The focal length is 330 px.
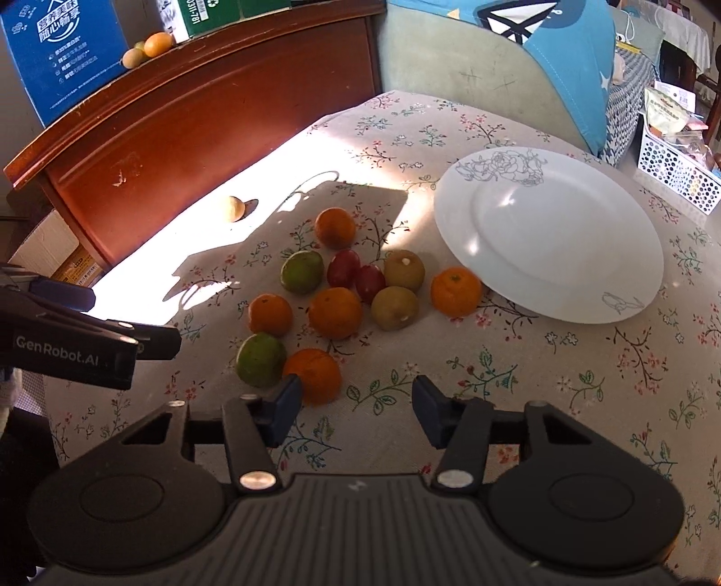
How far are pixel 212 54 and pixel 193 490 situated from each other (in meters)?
0.359

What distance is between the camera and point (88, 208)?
0.253m

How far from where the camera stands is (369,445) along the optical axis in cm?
16.9

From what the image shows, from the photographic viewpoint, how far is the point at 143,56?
0.244 metres

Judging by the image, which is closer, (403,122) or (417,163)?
(417,163)

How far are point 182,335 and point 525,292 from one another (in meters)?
0.246

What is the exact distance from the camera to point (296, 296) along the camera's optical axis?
0.238 metres

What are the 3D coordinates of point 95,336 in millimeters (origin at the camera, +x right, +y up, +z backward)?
(-93, -12, -93)

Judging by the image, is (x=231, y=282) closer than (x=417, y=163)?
Yes

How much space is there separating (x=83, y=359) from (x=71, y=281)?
0.446m

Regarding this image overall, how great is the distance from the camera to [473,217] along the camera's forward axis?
24.8cm

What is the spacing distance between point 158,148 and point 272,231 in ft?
0.536

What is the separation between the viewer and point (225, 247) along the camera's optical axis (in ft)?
0.930

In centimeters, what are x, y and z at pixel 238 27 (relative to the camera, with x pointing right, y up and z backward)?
(-11.8, 27.8, -23.8)

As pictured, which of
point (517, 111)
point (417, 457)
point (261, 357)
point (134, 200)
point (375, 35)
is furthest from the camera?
point (375, 35)

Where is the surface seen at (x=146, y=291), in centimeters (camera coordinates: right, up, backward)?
(-19.4, 1.1, -26.9)

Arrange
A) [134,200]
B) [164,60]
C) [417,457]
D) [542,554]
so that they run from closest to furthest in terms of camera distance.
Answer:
1. [542,554]
2. [417,457]
3. [164,60]
4. [134,200]

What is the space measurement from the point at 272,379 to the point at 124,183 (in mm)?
267

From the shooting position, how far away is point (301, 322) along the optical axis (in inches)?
8.88

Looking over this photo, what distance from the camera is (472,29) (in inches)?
11.06

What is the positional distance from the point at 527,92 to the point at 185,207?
0.421m

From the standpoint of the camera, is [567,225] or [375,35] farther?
[375,35]

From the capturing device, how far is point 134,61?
9.50 inches
